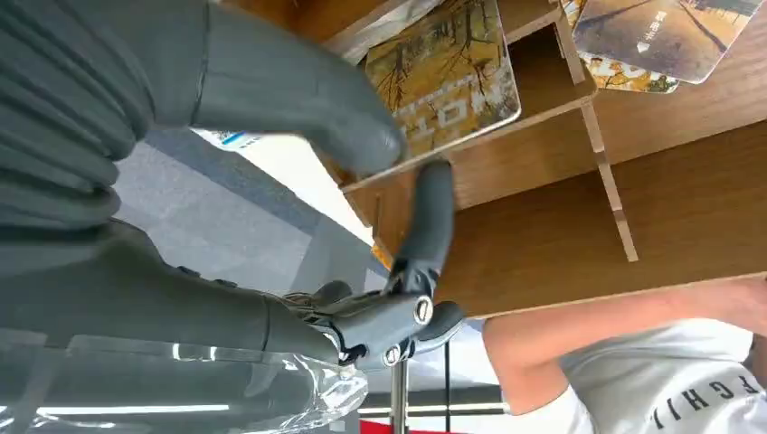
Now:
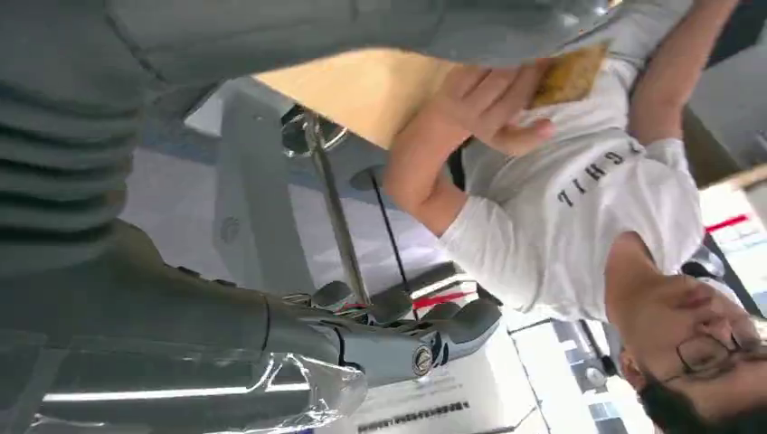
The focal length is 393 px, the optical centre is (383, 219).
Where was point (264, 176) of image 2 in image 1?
[347, 265]
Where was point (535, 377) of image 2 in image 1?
out of view
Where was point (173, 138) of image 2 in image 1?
[281, 202]
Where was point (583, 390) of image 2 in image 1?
out of view
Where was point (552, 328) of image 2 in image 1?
out of view
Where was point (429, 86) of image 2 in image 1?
hidden
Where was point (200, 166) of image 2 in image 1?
[294, 230]
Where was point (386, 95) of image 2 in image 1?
hidden
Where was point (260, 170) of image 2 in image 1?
[346, 258]
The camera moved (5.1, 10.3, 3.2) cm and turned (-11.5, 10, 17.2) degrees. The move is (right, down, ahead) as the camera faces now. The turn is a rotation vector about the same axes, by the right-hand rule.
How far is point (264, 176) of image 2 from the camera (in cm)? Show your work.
Same point in image 1: (347, 265)
Lens distortion: small
Corrected for the turn = (347, 265) rotated by (11.5, -10, -17.2) degrees = (281, 206)
Disparity in y = 206 - 176 = 30 px
Pixels from centre = 206 - 219 = -13 px
Depth = (focal length * move down - pixels from centre * move ahead) / disparity = (393 * 10.3 - (-13) * 3.2) / 30 = (4047.9 - (-41.6)) / 30 = 4089.5 / 30 = 136.3 cm
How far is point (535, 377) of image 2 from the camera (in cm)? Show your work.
Same point in image 1: out of view, so can't triangulate
Depth by eye: about 522.5 cm
